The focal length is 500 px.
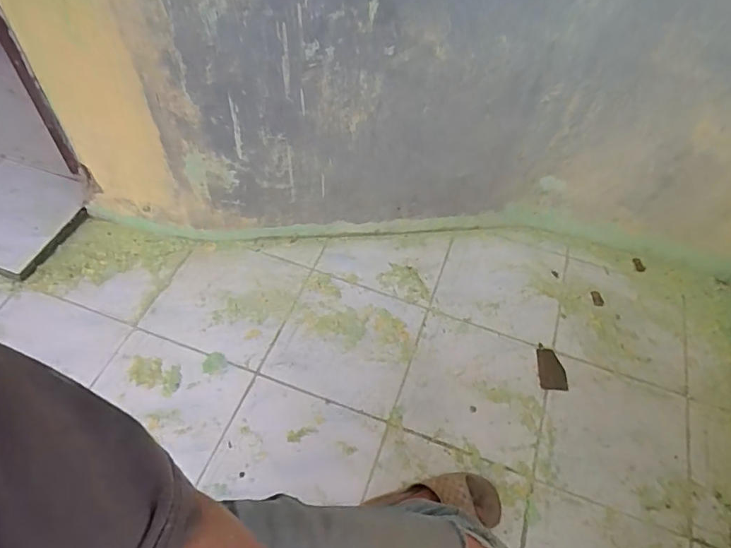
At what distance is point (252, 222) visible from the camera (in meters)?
1.266

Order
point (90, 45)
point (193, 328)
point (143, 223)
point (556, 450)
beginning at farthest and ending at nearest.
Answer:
point (143, 223) → point (193, 328) → point (556, 450) → point (90, 45)

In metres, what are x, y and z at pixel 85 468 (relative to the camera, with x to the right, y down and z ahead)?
(-0.125, 0.087, 0.226)

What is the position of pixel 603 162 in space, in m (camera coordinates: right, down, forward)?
(0.574, -0.268, 1.214)

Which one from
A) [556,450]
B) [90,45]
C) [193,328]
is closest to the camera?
[90,45]

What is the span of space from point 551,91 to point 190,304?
94.3 centimetres

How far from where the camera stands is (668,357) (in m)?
1.189

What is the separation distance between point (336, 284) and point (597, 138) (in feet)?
2.310

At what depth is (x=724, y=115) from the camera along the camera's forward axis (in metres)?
1.069

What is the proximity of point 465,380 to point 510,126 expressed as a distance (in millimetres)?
586

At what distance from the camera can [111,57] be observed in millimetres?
938

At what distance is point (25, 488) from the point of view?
0.635ft

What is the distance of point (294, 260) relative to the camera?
1.276 meters

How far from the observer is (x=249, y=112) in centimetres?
101.3

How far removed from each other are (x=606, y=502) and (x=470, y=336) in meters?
0.420

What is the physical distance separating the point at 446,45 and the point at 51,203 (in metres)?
1.069

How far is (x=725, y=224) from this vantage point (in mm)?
1248

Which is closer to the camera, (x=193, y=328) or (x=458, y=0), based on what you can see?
(x=458, y=0)

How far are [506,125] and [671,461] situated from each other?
2.620ft

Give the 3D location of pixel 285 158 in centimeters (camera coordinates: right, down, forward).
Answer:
(-17.7, -25.6, 111.7)

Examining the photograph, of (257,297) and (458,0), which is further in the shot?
(257,297)

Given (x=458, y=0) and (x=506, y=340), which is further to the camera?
(x=506, y=340)

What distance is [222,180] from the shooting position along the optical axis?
1.147 m
